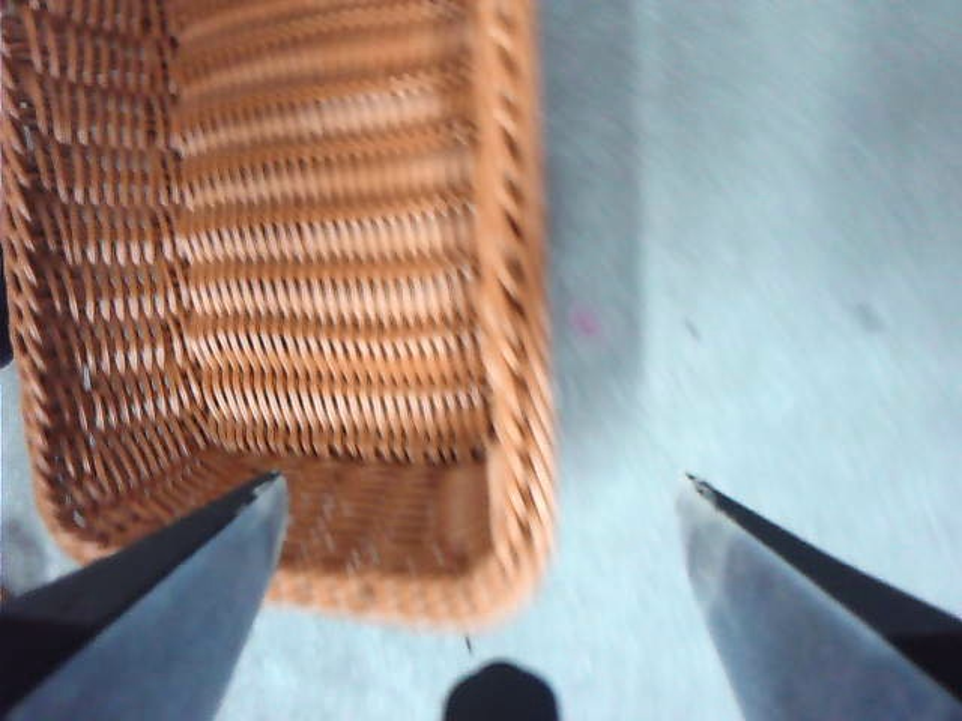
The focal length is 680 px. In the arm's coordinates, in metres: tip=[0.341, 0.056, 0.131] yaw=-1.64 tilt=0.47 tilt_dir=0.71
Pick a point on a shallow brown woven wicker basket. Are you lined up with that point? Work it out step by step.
Shallow brown woven wicker basket: at (272, 203)
Spot straight below the gripper: (598, 419)
Gap right in the picture: about -0.127 m
Gap up in the picture: about 0.079 m
Picture right, in the arm's axes = (cos(yaw), sin(yaw)) = (cos(-1.64), sin(-1.64)) = (-0.069, -0.998)
Picture up, in the arm's axes = (-sin(yaw), cos(yaw)) = (0.998, -0.069)
Move = gap right * picture right + gap up * picture up = -0.127 * (-0.069, -0.998) + 0.079 * (0.998, -0.069) = (0.088, 0.121) m
Goal = tip + move = (0.341, 0.056) + (0.088, 0.121) = (0.429, 0.177) m
Length of the move = sqrt(0.088^2 + 0.121^2) = 0.150 m
Lined up (within 0.02 m)? 0.150 >= 0.02, so no
